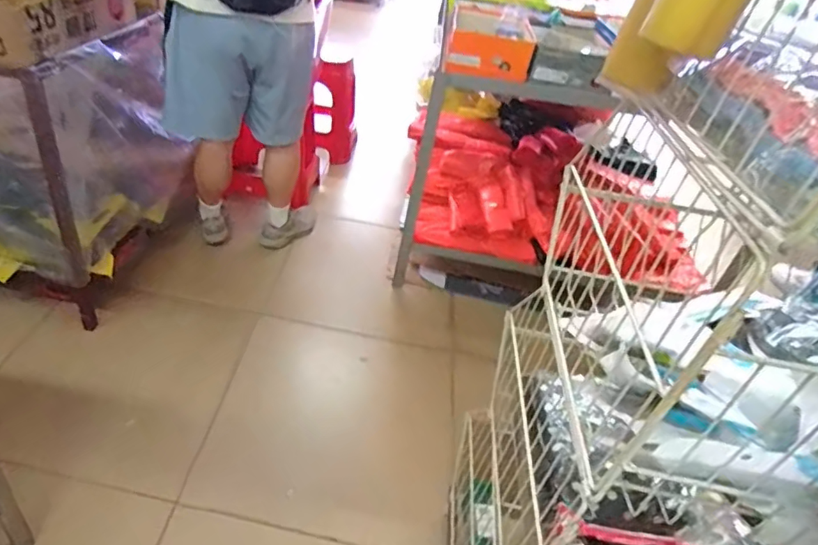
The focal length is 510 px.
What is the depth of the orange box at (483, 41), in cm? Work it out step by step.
Edge pixels: (446, 35), (536, 50)
Actual span: about 25.1 cm
Span in the image = sqrt((536 - 446)^2 + (50 - 35)^2) = 91 px
Distance = focal length * actual span / span in the image = 510 * 25.1 / 91 = 140.7 cm
